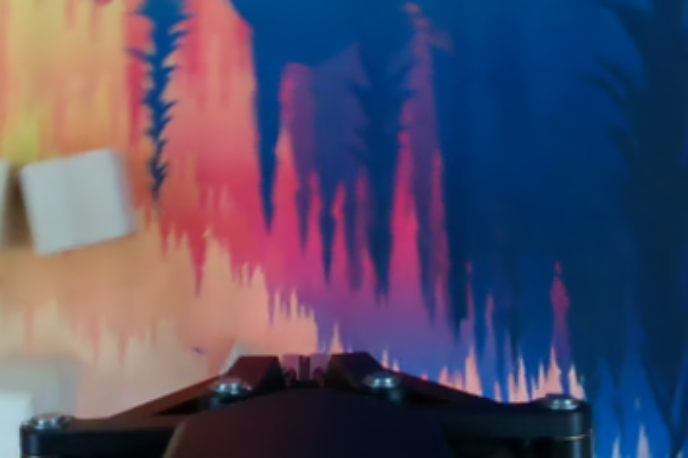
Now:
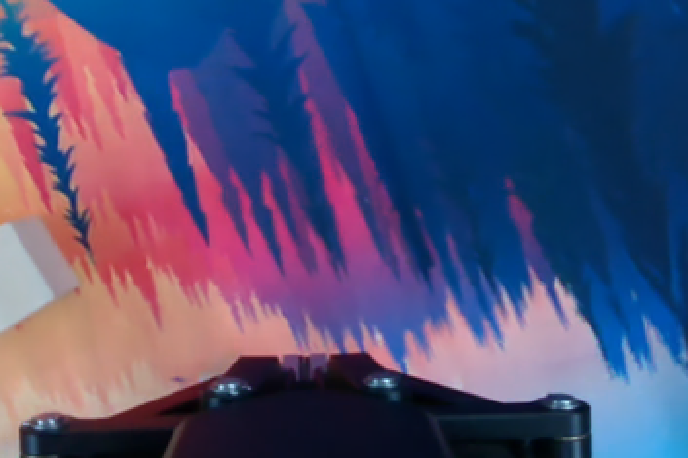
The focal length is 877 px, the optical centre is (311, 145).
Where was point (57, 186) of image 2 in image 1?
[149, 131]
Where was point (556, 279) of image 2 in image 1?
[572, 368]
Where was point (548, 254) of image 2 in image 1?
[572, 342]
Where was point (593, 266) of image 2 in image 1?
[609, 367]
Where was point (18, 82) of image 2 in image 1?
[148, 24]
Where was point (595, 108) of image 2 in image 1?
[655, 227]
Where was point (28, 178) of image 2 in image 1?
[124, 115]
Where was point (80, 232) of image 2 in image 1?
[155, 182]
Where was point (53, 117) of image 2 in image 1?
[167, 68]
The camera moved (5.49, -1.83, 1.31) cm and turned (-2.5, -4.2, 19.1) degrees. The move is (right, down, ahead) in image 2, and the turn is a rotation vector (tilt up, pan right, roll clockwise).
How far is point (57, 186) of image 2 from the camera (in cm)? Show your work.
Same point in image 1: (149, 131)
Lens distortion: small
Corrected for the turn = (149, 131) rotated by (2.5, 4.2, -19.1) degrees = (212, 136)
Parallax in x = 212 − 57 = 155 px
Pixels from centre = 212 − 311 = -99 px
Depth = (focal length × move right − pixels from centre × move ahead) / parallax = (877 × 5.49 − (-99) × 1.31) / 155 = (4814.73 − (-129.69)) / 155 = 4944.42 / 155 = 31.9 cm
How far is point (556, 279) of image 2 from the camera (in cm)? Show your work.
Same point in image 1: (572, 368)
Lens distortion: small
Corrected for the turn = (572, 368) rotated by (2.5, 4.2, -19.1) degrees = (694, 224)
Parallax in x = 694 − 556 = 138 px
Pixels from centre = 694 − 311 = 383 px
Depth = (focal length × move right − pixels from centre × move ahead) / parallax = (877 × 5.49 − 383 × 1.31) / 138 = (4814.73 − 501.73) / 138 = 4313 / 138 = 31.3 cm
